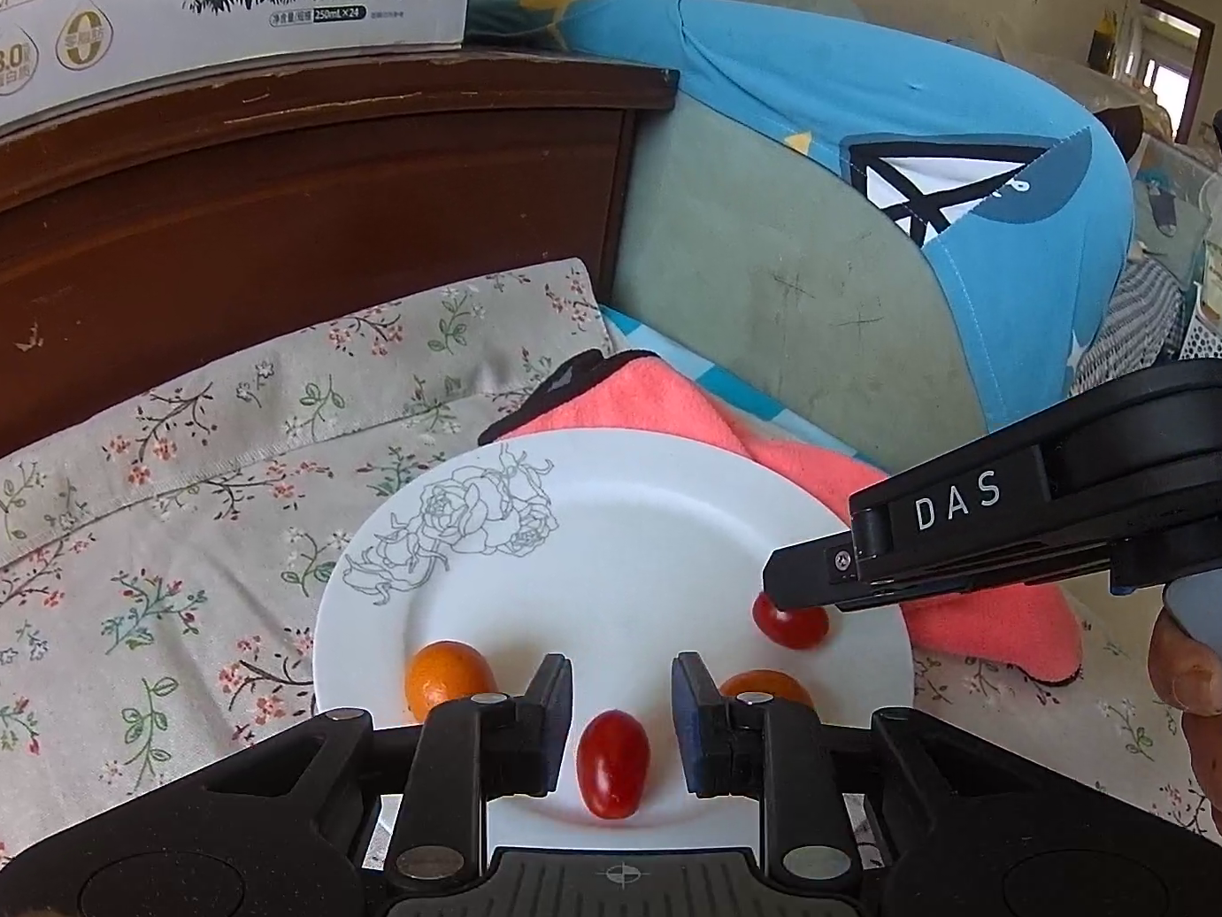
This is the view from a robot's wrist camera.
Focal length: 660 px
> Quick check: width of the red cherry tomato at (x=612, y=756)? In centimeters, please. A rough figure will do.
2 cm.
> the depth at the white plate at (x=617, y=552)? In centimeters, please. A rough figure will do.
25 cm.
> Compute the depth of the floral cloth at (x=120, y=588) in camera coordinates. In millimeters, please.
208 mm.
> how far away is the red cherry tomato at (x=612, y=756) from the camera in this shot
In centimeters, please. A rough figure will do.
16 cm.
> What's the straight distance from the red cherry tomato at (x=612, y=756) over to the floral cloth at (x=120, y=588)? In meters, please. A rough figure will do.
0.21 m.
